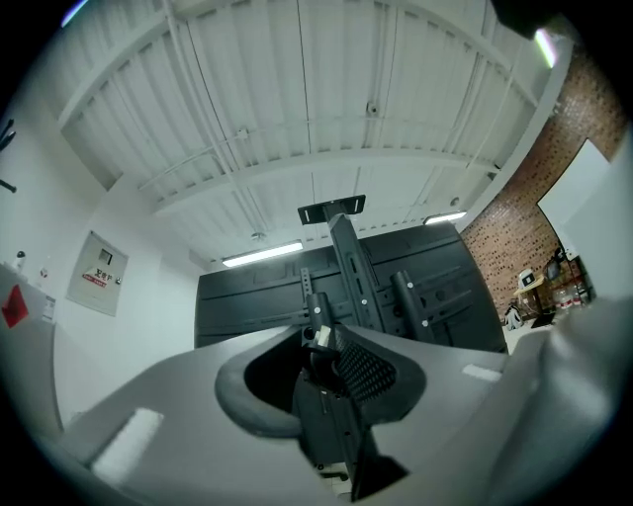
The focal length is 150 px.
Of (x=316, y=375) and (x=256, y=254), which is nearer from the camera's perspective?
(x=316, y=375)

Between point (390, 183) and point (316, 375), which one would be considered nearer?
point (316, 375)

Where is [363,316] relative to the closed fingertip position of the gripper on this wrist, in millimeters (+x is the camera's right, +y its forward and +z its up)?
(109, 220, -101)

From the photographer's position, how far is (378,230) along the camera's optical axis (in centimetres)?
275.9

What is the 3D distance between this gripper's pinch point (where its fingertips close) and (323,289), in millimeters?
360

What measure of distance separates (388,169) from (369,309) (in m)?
1.935

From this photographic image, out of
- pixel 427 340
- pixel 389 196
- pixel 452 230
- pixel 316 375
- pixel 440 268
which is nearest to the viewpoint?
pixel 316 375

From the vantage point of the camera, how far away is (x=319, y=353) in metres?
0.095

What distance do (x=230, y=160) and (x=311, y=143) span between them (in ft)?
2.605

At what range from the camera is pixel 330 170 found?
5.103 ft

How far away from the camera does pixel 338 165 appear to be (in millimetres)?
1329

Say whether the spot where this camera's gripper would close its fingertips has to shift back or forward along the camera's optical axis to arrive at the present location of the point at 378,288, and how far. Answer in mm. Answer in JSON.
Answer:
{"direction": "forward", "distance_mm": 263}

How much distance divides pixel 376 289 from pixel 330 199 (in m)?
1.767

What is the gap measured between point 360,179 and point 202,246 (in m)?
2.650

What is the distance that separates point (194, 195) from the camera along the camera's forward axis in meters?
1.211

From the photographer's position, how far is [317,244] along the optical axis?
2.696 meters

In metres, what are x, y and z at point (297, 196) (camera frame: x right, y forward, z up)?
(-0.219, 1.789, 0.708)

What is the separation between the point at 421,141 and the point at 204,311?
242.1 centimetres

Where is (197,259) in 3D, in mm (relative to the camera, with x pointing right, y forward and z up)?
(-2055, 2212, -123)

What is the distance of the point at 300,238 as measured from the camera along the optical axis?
2.557m

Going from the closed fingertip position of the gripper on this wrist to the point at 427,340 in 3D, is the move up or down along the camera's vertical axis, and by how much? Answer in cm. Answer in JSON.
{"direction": "down", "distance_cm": 13.4}

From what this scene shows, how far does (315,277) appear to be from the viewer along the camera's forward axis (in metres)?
0.488

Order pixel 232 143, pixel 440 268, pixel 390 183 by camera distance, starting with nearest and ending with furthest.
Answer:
pixel 440 268 → pixel 232 143 → pixel 390 183

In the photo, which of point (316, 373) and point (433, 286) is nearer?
point (316, 373)

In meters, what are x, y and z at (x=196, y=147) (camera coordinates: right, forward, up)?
(-1.080, 0.972, 0.960)

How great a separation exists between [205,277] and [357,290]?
2.097 ft

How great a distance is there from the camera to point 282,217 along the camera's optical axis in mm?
2059
